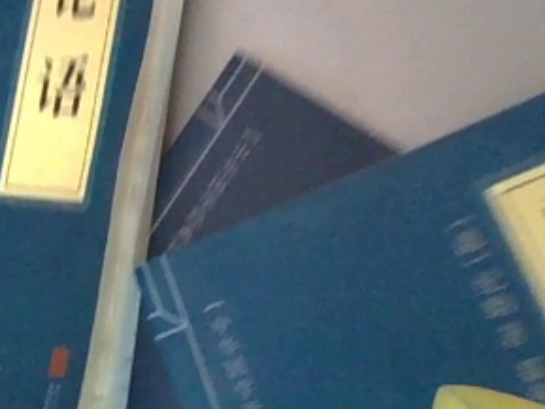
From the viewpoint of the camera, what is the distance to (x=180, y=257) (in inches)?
7.55

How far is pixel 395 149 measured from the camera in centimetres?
19.1

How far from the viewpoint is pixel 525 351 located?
16.7 centimetres

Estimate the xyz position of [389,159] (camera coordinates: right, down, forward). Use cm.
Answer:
(2.7, -1.1, 18.1)

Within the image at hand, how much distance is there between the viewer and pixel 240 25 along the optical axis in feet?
0.695

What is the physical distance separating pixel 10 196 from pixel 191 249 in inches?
2.09

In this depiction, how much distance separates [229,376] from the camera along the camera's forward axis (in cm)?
18.3

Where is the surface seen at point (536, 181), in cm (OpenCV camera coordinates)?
(5.7, -0.5, 17.1)

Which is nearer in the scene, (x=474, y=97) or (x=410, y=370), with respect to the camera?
(x=410, y=370)

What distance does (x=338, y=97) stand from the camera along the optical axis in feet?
0.666

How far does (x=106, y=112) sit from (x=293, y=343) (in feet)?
0.249

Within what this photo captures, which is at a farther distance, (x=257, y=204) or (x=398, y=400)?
(x=257, y=204)

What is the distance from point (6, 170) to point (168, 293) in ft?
0.189

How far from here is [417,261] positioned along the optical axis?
0.576 ft

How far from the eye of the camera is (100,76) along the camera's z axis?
194 millimetres

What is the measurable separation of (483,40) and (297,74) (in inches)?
1.91

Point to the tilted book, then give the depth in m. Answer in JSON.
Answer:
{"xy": [470, 330], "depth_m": 0.171}
